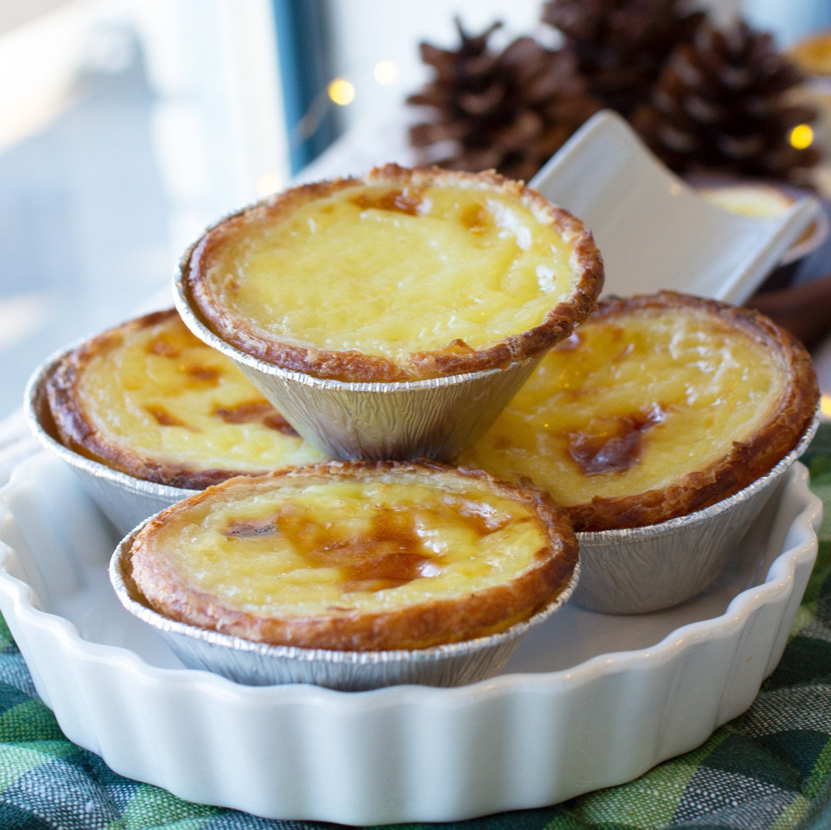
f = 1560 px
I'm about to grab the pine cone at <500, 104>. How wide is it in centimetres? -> 6.5cm
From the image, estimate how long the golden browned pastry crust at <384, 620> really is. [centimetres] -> 7.2cm
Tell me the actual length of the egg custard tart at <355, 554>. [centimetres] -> 7.6cm
